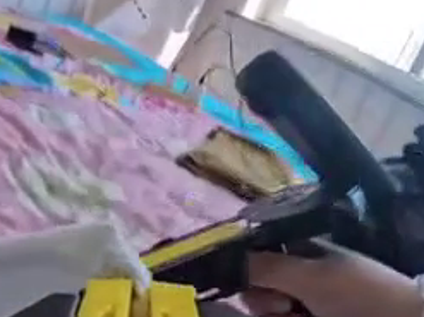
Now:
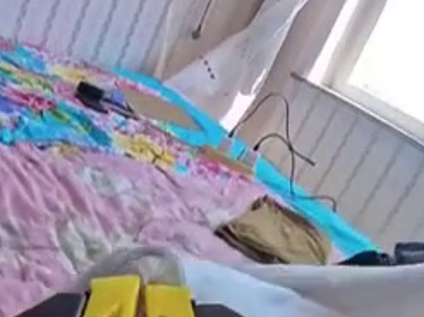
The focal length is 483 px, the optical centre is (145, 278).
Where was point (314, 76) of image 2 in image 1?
[248, 10]
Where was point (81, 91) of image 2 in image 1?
[12, 35]
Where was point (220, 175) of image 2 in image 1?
[168, 110]
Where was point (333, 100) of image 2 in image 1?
[270, 32]
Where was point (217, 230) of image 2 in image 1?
[178, 160]
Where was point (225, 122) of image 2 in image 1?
[162, 60]
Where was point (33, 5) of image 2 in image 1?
out of view
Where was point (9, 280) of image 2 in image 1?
out of view
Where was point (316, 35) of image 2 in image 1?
out of view
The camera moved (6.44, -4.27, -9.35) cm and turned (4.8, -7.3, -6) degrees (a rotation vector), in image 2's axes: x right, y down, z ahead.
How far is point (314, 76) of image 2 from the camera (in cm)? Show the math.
Match in image 1: (248, 10)
Lens distortion: too large to triangulate
Depth: about 267.4 cm
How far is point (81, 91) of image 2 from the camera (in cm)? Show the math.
Match in image 1: (12, 35)
Lens distortion: too large to triangulate
Depth: about 179.9 cm
